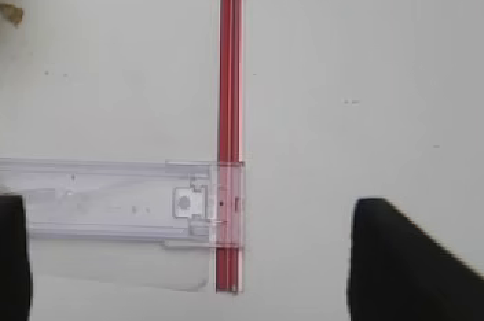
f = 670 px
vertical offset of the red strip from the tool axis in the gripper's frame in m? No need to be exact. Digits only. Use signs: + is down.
0.12
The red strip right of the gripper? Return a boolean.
True
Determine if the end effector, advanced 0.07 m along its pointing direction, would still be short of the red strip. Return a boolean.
True
